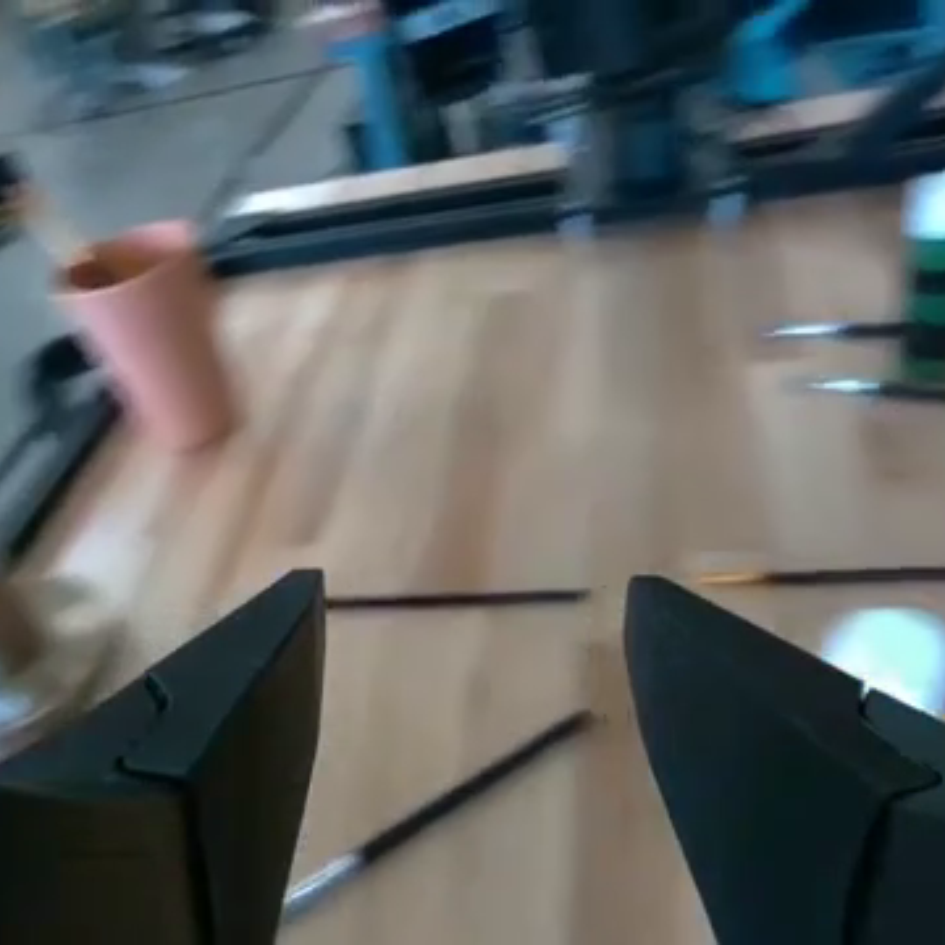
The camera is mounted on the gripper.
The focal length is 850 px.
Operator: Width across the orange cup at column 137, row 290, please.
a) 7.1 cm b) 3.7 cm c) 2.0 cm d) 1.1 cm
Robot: a
